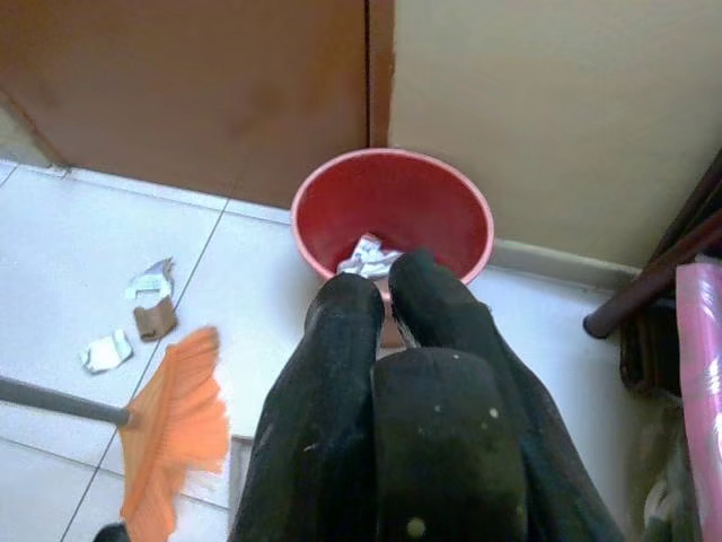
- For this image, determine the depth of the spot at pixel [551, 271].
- 35.7 inches
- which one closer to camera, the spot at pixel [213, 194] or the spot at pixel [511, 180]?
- the spot at pixel [511, 180]
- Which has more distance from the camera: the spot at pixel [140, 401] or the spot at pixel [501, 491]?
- the spot at pixel [140, 401]
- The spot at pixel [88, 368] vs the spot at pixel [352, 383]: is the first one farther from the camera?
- yep
